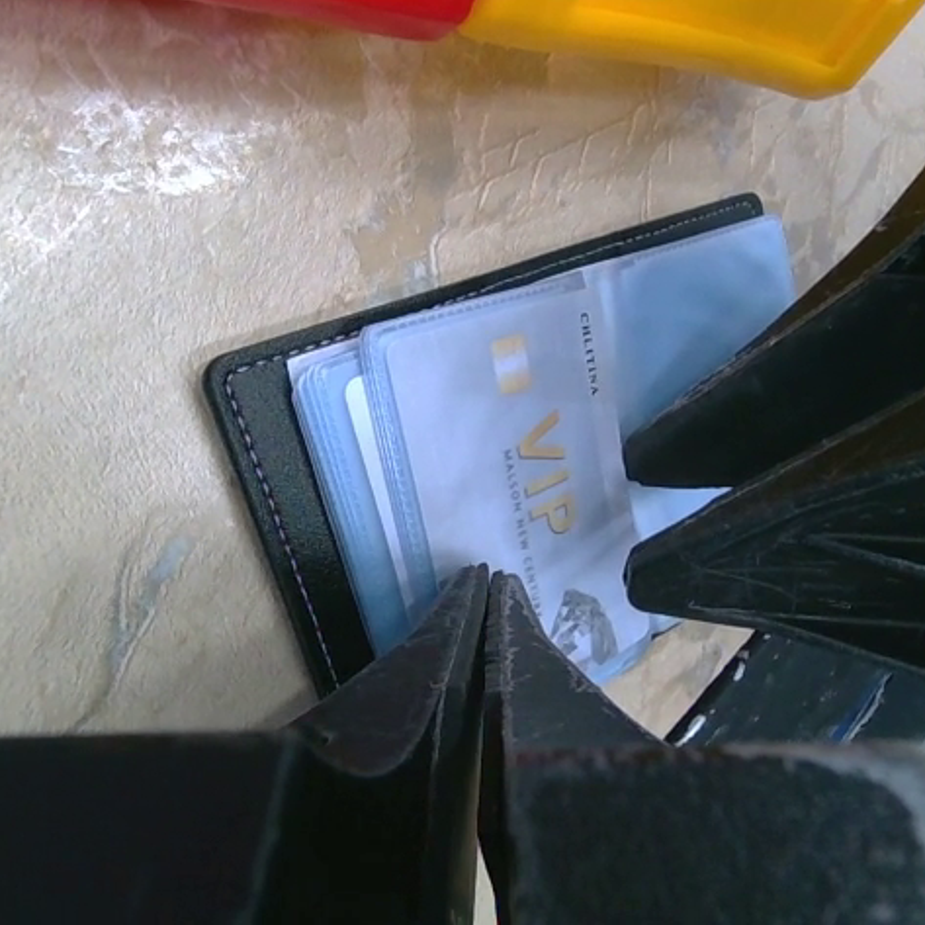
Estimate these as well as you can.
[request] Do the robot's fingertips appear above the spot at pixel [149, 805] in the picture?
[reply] Yes.
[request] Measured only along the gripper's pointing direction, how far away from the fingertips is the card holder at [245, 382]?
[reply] 0.014 meters.
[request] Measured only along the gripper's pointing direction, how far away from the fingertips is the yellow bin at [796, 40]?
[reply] 0.098 meters.
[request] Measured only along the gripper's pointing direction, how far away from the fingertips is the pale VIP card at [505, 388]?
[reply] 0.033 meters.
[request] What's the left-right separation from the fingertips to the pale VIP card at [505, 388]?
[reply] 0.004 meters to the right, more or less.
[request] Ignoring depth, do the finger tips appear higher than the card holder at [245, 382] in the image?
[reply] No.
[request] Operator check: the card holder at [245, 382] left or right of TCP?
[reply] Left, as far as I can tell.
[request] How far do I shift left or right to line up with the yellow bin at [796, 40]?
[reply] Close to 0.068 meters to the right.
